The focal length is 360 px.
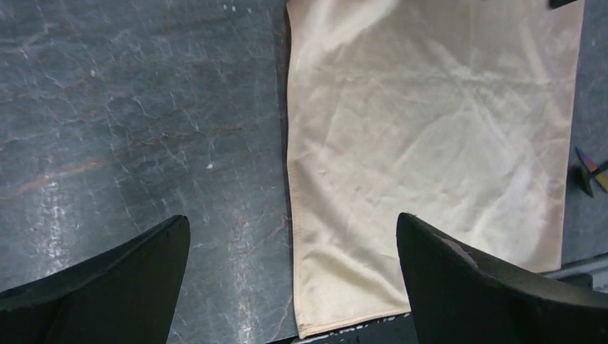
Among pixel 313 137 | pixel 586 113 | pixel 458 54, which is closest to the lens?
pixel 313 137

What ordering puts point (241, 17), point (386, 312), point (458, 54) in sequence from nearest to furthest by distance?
1. point (241, 17)
2. point (386, 312)
3. point (458, 54)

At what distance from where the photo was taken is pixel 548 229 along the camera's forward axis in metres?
0.505

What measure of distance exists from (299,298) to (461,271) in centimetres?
25.9

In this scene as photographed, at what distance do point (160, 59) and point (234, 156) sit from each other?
93 mm

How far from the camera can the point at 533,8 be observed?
480 millimetres

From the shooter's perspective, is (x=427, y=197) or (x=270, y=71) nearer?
(x=270, y=71)

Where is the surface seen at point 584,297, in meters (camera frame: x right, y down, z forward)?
(0.054, 0.024, 0.069)

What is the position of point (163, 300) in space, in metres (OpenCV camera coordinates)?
(-0.047, 0.043, 0.117)

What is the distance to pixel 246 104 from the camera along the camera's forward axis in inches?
11.99

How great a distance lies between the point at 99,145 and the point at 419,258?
23.5 centimetres

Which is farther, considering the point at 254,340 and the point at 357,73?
the point at 357,73

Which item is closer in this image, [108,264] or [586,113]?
[108,264]

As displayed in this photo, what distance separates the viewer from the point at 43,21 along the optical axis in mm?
239

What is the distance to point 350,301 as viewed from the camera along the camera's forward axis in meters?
0.356

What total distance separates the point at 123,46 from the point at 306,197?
191 mm

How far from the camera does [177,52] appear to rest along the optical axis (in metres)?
0.279

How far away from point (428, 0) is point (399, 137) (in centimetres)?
15.5

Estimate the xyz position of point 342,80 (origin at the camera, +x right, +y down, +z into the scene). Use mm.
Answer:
(36, -88, 347)

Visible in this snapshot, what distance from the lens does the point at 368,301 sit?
36.6 cm

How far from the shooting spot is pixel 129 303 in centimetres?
9.3

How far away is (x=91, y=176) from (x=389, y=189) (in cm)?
27.1

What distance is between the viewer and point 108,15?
257mm
